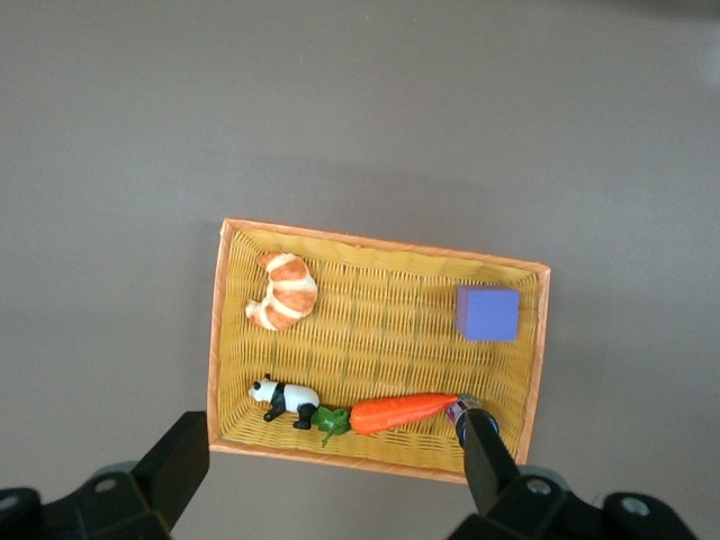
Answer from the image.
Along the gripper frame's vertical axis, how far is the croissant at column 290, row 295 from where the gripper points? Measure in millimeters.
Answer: I'd say 6 mm up.
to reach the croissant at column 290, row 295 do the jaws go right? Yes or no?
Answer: no
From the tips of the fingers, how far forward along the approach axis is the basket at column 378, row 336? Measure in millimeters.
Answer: It's 413 mm.
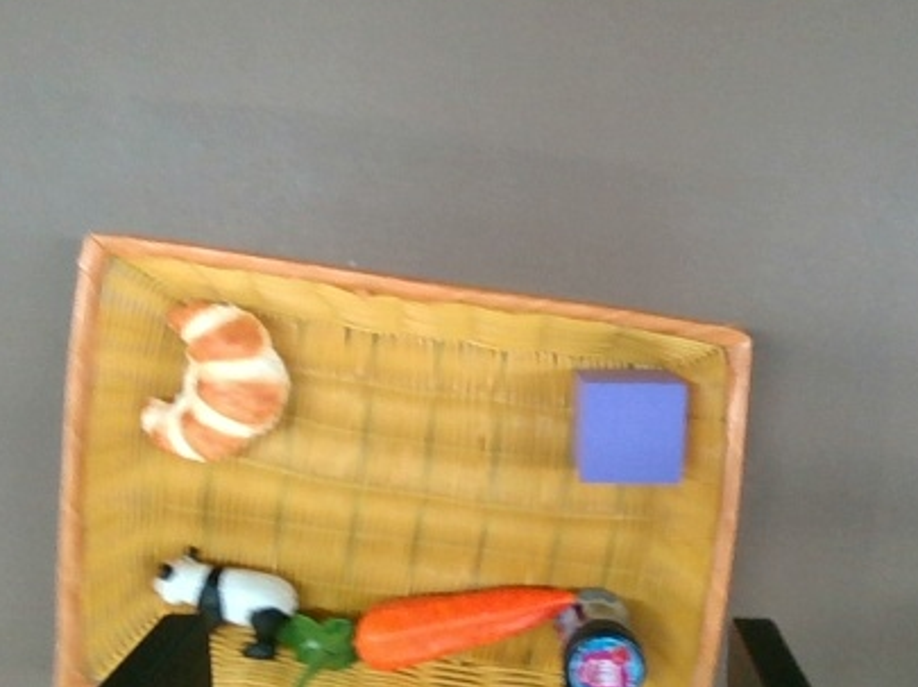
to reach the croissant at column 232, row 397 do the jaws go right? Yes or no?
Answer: no
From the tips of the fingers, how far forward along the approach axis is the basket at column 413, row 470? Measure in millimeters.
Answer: It's 412 mm.
